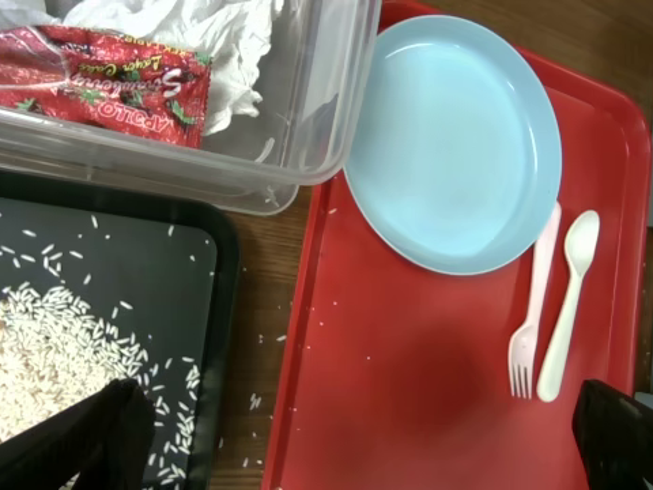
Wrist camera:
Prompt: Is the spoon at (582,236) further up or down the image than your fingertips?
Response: Up.

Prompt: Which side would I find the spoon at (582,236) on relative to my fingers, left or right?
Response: Right.

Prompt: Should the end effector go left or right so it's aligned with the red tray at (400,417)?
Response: Right.

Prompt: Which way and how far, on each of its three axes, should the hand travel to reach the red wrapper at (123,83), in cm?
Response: 12.1 centimeters left, 4.9 centimeters up, 16.3 centimeters forward.

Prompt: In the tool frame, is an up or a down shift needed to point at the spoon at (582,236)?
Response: Down.

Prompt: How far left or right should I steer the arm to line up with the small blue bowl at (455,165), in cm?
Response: 6.8 centimeters right.

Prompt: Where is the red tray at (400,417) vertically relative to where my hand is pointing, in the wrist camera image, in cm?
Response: 16.9 centimeters down.

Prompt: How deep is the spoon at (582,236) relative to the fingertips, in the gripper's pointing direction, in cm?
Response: 25.9 centimeters.

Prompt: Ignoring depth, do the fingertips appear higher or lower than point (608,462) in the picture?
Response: Higher.

